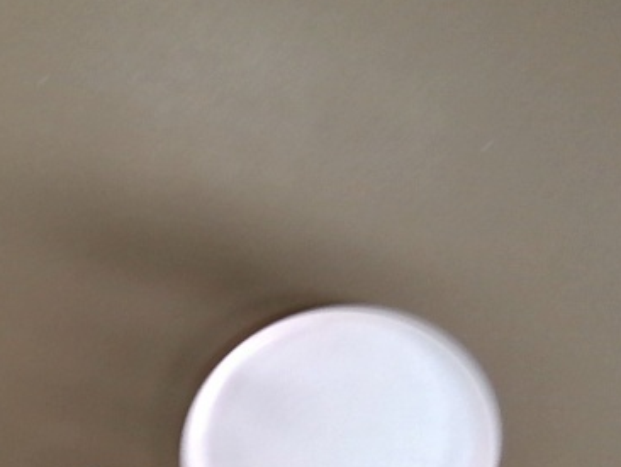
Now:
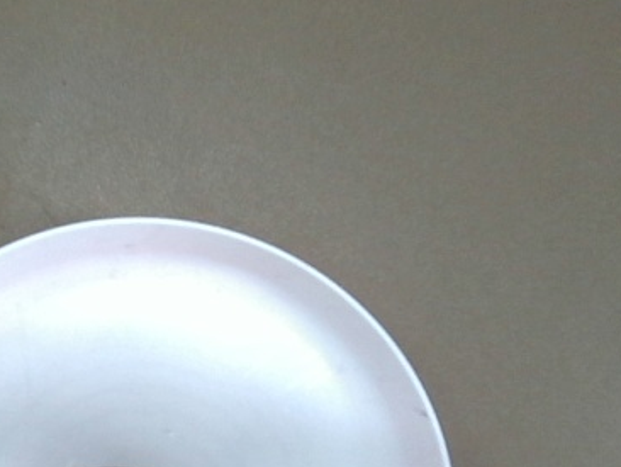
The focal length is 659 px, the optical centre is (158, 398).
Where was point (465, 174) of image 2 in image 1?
[522, 267]
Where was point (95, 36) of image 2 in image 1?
[319, 198]
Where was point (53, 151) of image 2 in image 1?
[293, 259]
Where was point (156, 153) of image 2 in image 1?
[349, 259]
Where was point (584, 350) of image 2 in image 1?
[581, 359]
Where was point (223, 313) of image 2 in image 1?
[382, 345]
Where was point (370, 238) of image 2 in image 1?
[464, 302]
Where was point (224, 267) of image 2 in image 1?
[385, 324]
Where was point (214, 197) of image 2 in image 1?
[379, 282]
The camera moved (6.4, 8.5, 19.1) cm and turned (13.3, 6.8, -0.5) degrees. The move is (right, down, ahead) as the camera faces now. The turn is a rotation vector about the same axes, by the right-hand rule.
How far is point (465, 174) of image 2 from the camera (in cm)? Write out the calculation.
In image 1: (522, 267)
Lens distortion: small
Without the rotation = (522, 267) rotated by (-13.3, -6.8, 0.5) degrees = (421, 427)
Parallax in y = 427 - 174 = 253 px
Pixels from centre = 427 - 398 = 29 px
Depth = (focal length * move down - pixels from centre * move ahead) / parallax = (659 * 8.5 - 29 * 19.1) / 253 = (5601.5 - 553.9) / 253 = 5047.6 / 253 = 20.0 cm
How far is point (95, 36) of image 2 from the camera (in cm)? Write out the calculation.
In image 1: (319, 198)
Lens distortion: small
Without the rotation = (319, 198) rotated by (-13.3, -6.8, 0.5) degrees = (234, 360)
Parallax in y = 360 - 36 = 324 px
Pixels from centre = 360 - 398 = -38 px
Depth = (focal length * move down - pixels from centre * move ahead) / parallax = (659 * 8.5 - (-38) * 19.1) / 324 = (5601.5 - (-725.8)) / 324 = 6327.3 / 324 = 19.5 cm
